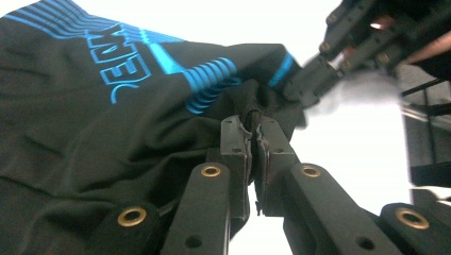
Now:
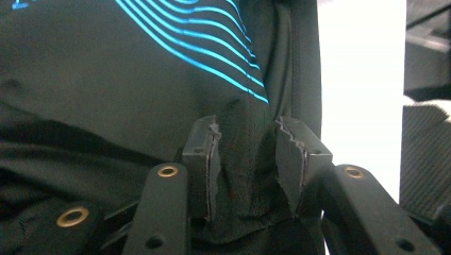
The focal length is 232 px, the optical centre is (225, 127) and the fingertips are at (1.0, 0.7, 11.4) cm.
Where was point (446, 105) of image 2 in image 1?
[438, 190]
